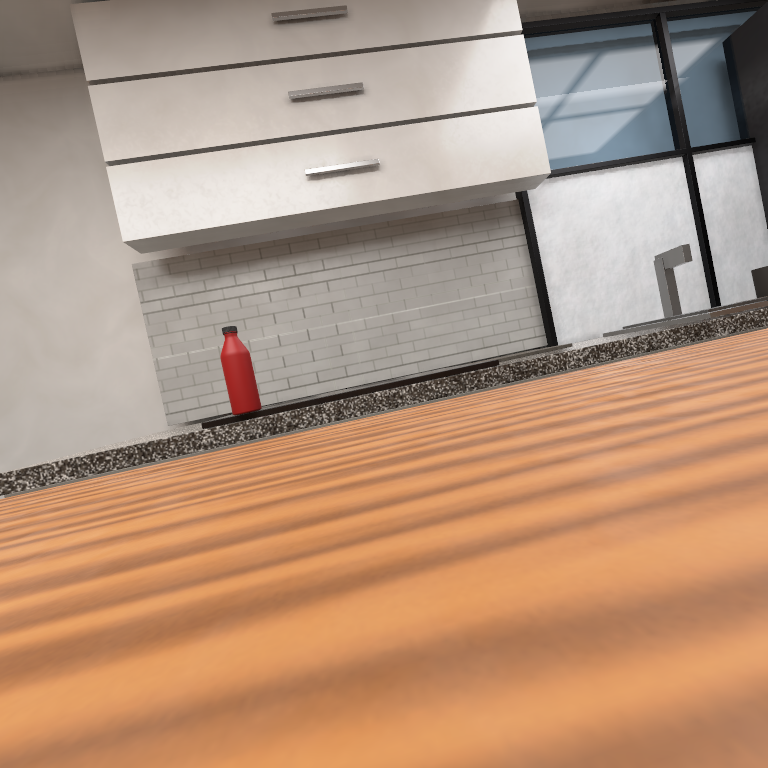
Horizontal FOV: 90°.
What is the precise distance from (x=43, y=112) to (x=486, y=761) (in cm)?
313.2

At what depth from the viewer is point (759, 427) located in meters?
0.218

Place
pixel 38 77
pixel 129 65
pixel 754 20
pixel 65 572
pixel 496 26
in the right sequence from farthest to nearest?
pixel 754 20 > pixel 38 77 > pixel 496 26 > pixel 129 65 > pixel 65 572

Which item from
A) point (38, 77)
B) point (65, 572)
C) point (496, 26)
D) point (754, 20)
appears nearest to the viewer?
point (65, 572)

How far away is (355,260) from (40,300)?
1.720m

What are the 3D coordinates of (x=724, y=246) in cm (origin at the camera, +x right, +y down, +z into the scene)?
(209.3, -84.5, 232.7)

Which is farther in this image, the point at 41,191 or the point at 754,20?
the point at 754,20

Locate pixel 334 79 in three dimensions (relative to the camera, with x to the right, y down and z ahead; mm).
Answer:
(-240, -1478, 1838)

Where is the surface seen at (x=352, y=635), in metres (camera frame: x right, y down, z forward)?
(-0.009, 0.075, 0.113)

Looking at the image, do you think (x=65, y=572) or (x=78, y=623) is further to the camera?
(x=65, y=572)

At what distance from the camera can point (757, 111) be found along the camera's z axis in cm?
228.4

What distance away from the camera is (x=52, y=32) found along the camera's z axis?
6.131ft

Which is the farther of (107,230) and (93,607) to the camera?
(107,230)

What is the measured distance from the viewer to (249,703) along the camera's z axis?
96 millimetres

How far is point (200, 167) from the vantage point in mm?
1770

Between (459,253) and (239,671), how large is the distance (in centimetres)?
227.5

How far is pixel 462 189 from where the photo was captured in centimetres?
193.0

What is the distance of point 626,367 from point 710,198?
2.536 metres

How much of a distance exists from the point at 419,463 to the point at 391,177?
6.246 feet

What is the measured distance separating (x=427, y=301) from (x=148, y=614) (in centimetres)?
210.5

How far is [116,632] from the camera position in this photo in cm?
14.3

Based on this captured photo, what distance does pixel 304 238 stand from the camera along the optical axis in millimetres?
2077

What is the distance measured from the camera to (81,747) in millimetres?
93
